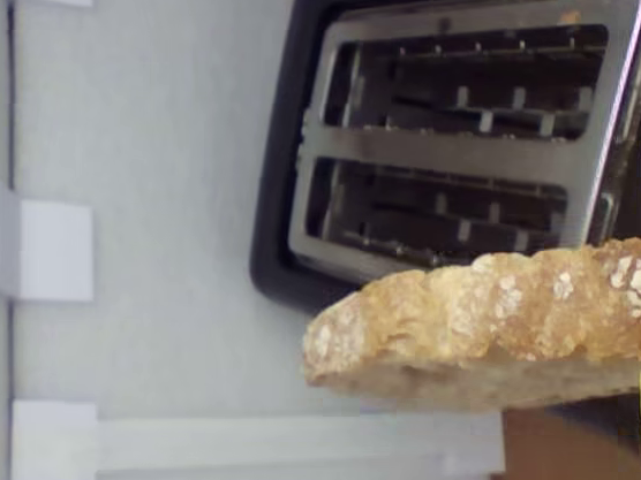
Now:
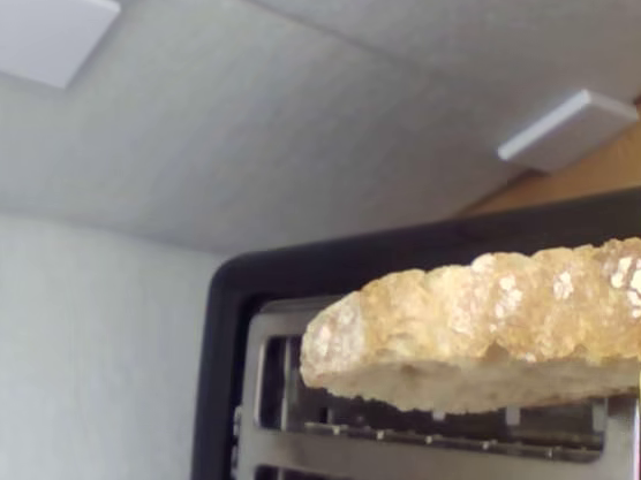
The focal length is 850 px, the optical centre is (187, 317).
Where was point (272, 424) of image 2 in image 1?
[335, 122]
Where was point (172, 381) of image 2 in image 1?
[257, 88]
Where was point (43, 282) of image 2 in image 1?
out of view
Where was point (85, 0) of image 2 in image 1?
out of view
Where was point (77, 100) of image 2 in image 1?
out of view
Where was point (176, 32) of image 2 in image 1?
out of view
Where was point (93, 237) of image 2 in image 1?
out of view
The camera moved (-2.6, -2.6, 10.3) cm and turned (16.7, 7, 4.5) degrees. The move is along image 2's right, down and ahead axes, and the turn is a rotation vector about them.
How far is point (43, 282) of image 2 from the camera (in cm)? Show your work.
Match in image 1: out of view, so can't triangulate
Estimated depth ≈ 62.0 cm
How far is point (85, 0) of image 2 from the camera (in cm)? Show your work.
Match in image 1: out of view, so can't triangulate
Estimated depth ≈ 46.4 cm
